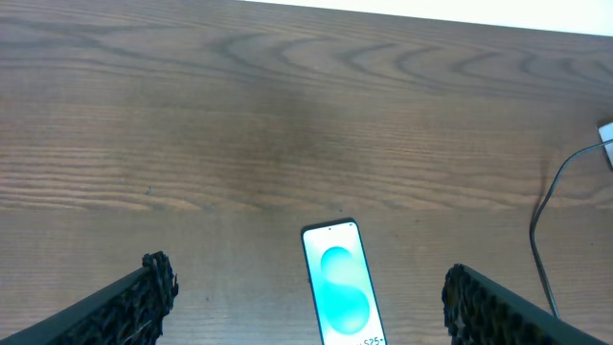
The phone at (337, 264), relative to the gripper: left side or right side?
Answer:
Relative to my fingers, the phone at (337, 264) is on my right.
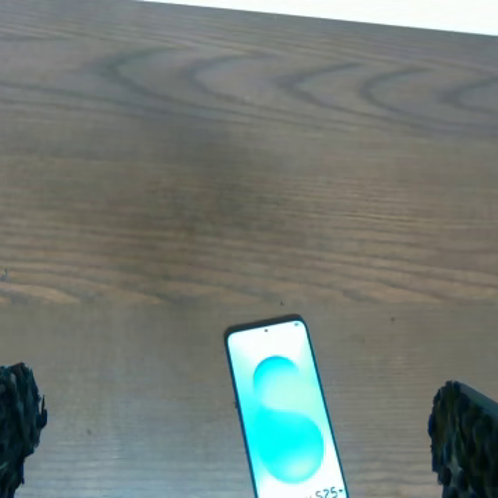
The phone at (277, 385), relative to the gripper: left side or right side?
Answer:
Relative to my fingers, the phone at (277, 385) is on my right.
